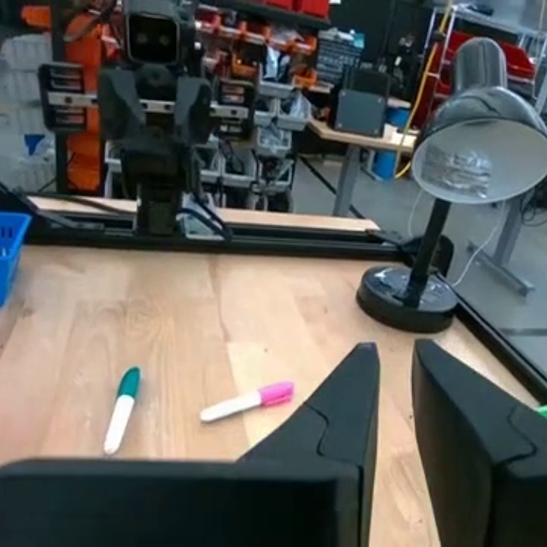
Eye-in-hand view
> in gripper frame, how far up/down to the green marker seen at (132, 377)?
down by 16.4 cm
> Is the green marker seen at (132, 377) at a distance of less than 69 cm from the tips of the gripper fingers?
yep
